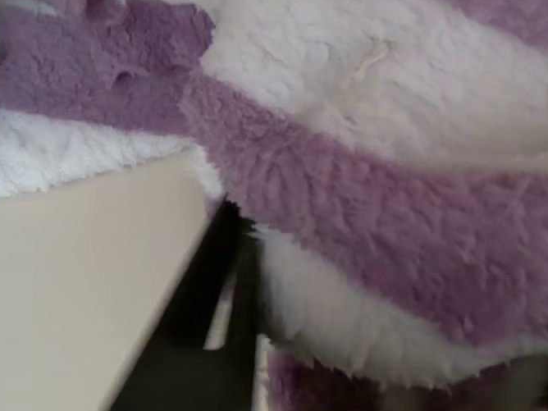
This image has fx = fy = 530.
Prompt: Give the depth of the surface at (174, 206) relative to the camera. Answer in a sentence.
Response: It's about 14.7cm away.

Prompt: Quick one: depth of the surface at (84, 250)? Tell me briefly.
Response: Around 15.2cm.

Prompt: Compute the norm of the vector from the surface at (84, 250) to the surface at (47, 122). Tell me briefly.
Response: About 3.6cm apart.

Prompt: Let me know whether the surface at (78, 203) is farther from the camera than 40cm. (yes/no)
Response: No

